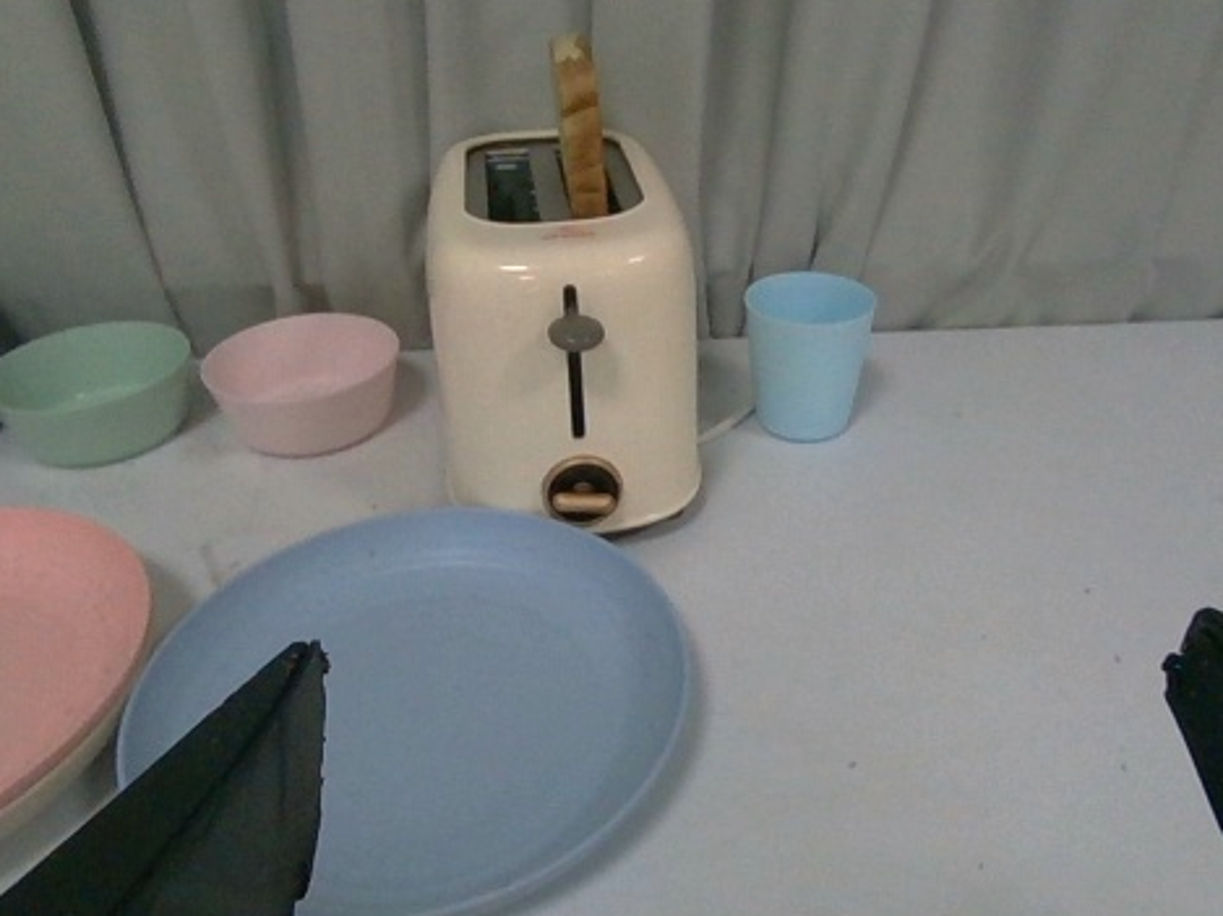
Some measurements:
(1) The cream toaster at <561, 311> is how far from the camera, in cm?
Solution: About 47.2 centimeters from the camera.
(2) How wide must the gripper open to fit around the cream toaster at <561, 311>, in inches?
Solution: Around 5.0 inches across.
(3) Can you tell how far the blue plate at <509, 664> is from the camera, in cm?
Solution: Roughly 46.9 centimeters from the viewpoint.
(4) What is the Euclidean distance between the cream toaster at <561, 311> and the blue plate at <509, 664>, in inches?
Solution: That's roughly 6.3 inches.
